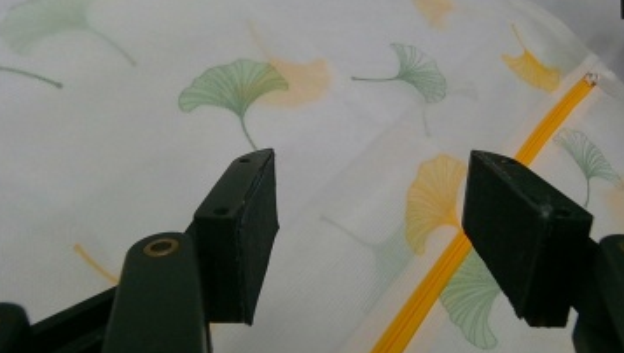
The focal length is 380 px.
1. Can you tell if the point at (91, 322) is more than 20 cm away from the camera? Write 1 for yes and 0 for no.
0
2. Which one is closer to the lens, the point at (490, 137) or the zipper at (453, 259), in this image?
The zipper at (453, 259)
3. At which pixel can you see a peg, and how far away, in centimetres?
Not found
